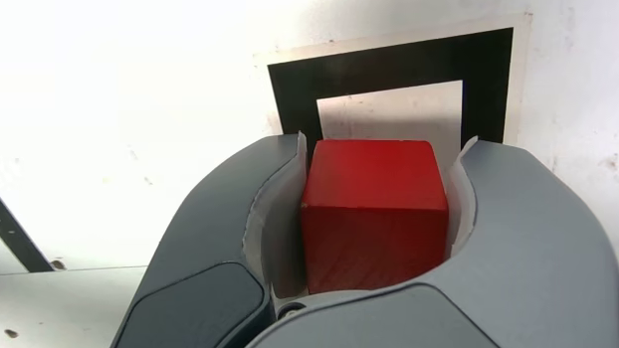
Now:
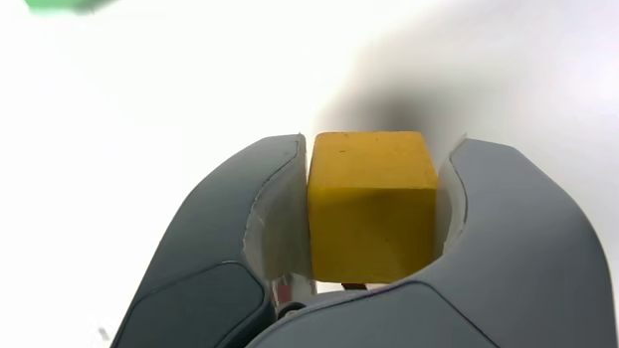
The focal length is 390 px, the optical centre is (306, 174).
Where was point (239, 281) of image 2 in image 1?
on the gripper
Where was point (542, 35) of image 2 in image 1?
out of view
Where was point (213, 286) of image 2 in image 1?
on the gripper
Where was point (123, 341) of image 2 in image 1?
on the gripper
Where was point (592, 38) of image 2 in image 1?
out of view
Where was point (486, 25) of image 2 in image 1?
out of view
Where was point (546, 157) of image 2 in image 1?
out of view
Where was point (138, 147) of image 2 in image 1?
out of view
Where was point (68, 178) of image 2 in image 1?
out of view
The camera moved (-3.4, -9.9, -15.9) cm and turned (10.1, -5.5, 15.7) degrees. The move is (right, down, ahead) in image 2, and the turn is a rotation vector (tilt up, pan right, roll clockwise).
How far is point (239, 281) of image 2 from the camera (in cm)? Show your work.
Same point in image 1: it moves with the camera, so can't triangulate
Depth ≈ 7.2 cm
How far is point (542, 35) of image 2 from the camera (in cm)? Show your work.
Same point in image 1: out of view, so can't triangulate
Depth ≈ 24.6 cm
